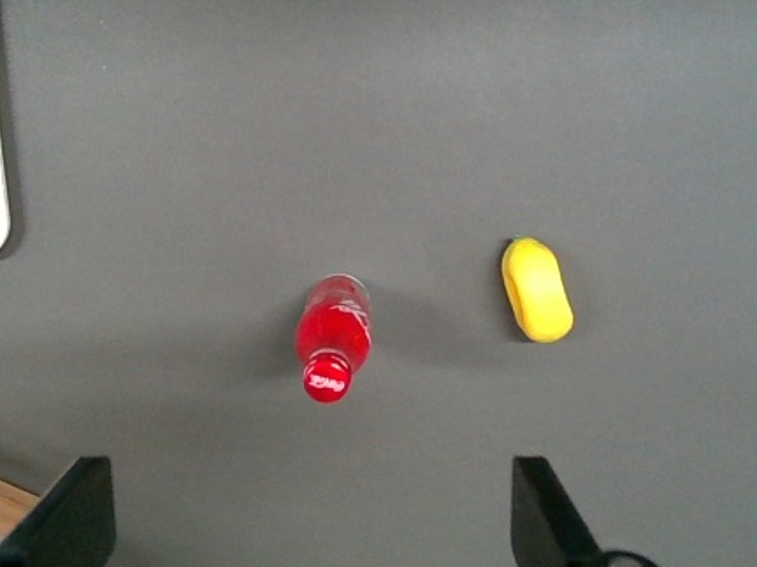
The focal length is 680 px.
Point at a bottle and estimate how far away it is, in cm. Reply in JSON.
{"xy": [332, 332], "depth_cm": 44.6}
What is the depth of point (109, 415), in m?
0.59
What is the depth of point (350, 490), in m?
0.60
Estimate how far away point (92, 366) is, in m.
0.59
